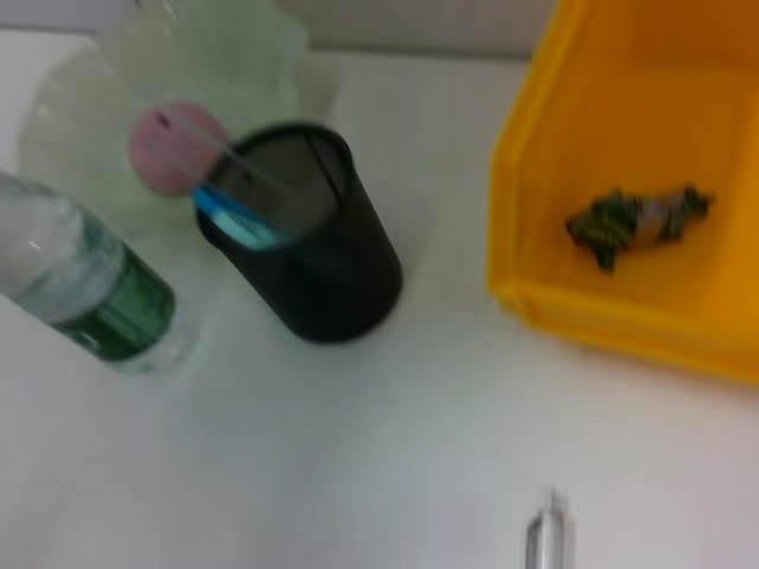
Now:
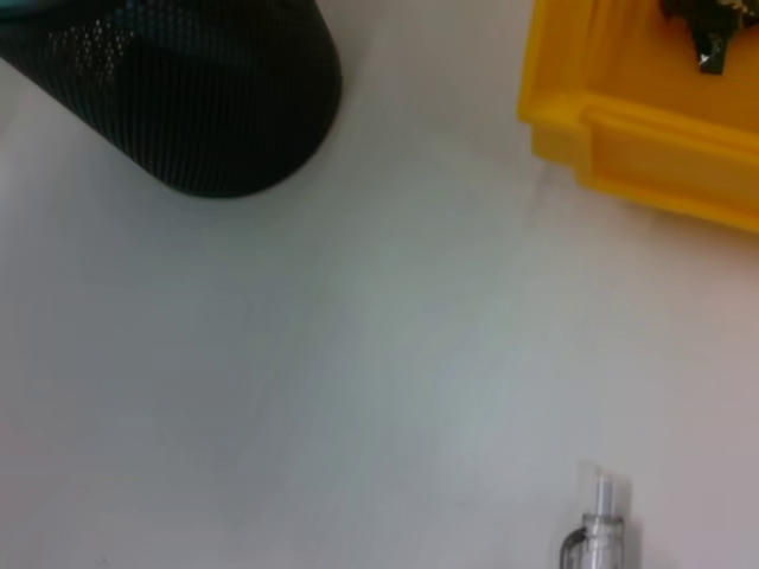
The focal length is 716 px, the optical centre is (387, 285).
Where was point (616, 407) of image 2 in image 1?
[559, 453]
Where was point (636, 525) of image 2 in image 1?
[572, 520]
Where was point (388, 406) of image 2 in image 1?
[429, 457]
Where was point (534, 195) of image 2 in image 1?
[511, 337]
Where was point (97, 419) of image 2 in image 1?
[259, 470]
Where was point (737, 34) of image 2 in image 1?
[620, 253]
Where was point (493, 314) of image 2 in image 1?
[489, 404]
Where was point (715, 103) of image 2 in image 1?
[609, 287]
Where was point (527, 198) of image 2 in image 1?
[507, 339]
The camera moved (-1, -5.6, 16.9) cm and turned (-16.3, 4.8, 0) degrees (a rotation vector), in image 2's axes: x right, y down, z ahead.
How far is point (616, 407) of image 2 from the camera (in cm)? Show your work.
In image 1: (559, 453)
Lens distortion: small
Corrected for the turn = (559, 453) rotated by (16.3, -4.8, 0) degrees = (493, 245)
Shift in y = 245 - 407 = -162 px
Pixels from centre = 245 - 285 = -40 px
Depth = (focal length · move down - pixels from centre · move ahead) / shift = (716 · (-5.6) - (-40) · 16.9) / (-162) = (-4009.6 - (-676)) / (-162) = -3333.6 / (-162) = 20.6 cm
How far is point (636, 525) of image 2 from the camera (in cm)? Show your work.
In image 1: (572, 520)
Lens distortion: small
Corrected for the turn = (572, 520) rotated by (16.3, -4.8, 0) degrees = (501, 306)
Shift in y = 306 - 525 = -219 px
Pixels from centre = 306 - 285 = 21 px
Depth = (focal length · move down - pixels from centre · move ahead) / shift = (716 · (-5.6) - 21 · 16.9) / (-219) = (-4009.6 - 354.9) / (-219) = -4364.5 / (-219) = 19.9 cm
